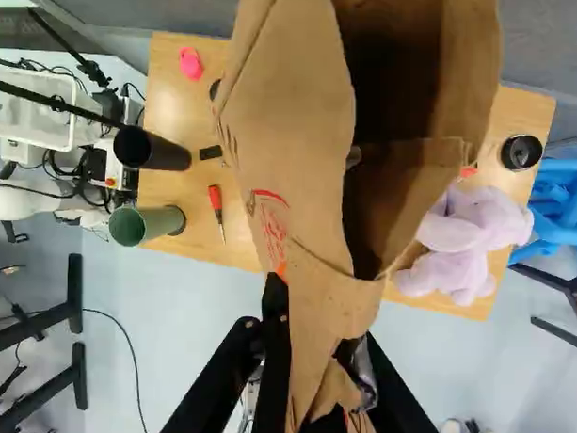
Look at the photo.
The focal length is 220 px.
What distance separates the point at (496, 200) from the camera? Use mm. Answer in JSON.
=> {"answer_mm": 409}
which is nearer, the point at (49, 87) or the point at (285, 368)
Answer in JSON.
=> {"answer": "point at (285, 368)"}
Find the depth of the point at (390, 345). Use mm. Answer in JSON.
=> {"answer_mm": 1351}
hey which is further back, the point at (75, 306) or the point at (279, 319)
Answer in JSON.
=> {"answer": "point at (75, 306)"}
